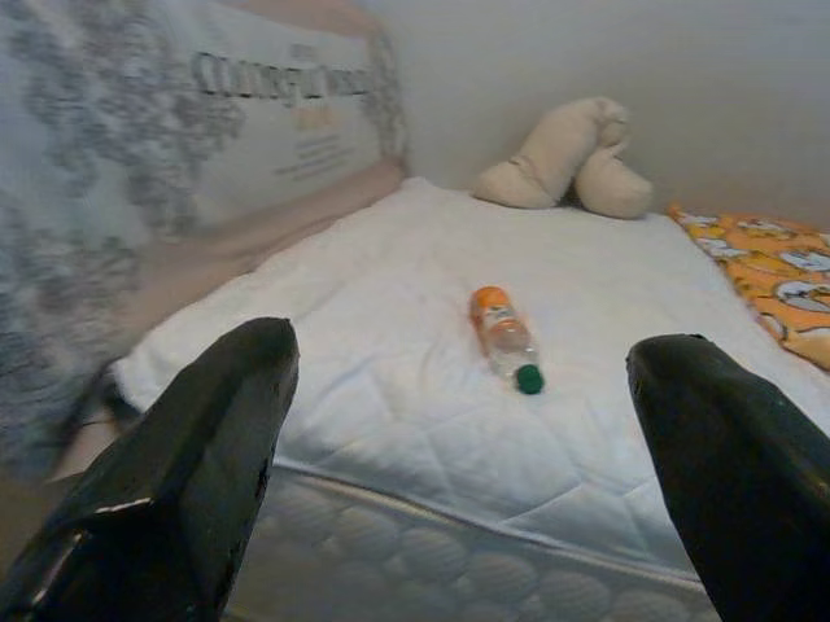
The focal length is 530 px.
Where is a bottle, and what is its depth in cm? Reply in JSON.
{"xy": [506, 340], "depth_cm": 62.6}
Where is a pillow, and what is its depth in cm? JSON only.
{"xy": [773, 258], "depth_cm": 108.3}
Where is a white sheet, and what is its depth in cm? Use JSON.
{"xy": [402, 411], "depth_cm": 54.5}
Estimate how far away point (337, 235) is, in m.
1.003
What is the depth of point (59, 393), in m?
0.509
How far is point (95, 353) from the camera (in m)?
0.542
